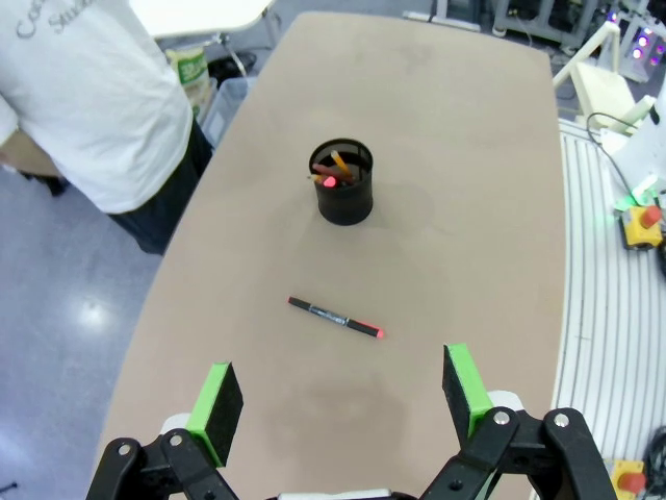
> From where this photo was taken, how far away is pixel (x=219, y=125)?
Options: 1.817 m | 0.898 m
1.817 m
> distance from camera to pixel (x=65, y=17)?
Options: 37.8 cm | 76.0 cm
37.8 cm
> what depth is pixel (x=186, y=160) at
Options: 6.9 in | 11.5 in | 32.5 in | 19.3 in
32.5 in
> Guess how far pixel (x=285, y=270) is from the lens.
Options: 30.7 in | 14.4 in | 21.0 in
21.0 in
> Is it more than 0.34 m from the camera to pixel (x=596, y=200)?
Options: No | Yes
Yes
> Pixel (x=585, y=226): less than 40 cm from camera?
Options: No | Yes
No
